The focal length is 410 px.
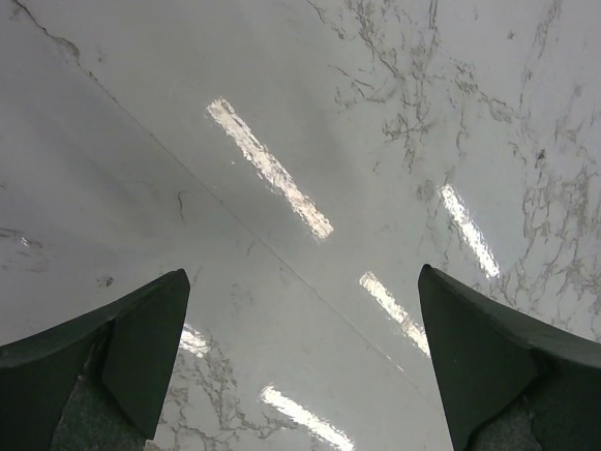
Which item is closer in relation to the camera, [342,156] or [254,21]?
[254,21]

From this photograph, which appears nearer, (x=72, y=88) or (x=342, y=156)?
(x=72, y=88)

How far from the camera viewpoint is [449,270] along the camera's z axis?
24.5 centimetres

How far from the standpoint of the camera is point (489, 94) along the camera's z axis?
22.2 centimetres

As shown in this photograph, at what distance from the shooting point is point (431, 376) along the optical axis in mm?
264

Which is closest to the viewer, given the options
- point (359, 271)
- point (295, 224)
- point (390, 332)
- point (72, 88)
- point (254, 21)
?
point (72, 88)

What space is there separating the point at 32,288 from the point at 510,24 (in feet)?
0.844

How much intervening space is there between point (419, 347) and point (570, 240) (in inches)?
5.93

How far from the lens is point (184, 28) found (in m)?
0.147

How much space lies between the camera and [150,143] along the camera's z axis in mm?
151

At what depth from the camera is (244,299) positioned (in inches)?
7.35

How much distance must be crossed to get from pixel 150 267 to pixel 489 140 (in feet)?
0.637

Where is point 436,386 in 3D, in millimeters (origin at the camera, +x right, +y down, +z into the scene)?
(91, 108, 270)

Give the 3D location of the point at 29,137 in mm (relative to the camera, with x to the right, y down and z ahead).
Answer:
(-90, -29, 134)

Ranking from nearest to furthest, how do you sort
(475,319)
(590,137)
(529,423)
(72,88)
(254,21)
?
1. (529,423)
2. (475,319)
3. (72,88)
4. (254,21)
5. (590,137)

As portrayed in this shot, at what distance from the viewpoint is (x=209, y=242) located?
6.77 inches

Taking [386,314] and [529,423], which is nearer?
[529,423]

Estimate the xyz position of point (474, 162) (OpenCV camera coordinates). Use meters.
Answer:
(0.100, -0.036, 0.230)

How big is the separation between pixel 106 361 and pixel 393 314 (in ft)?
0.571

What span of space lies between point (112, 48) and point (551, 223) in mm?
287

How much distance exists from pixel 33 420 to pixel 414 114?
0.627 feet

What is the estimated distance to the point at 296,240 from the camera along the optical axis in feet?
0.626

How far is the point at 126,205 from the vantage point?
0.153m
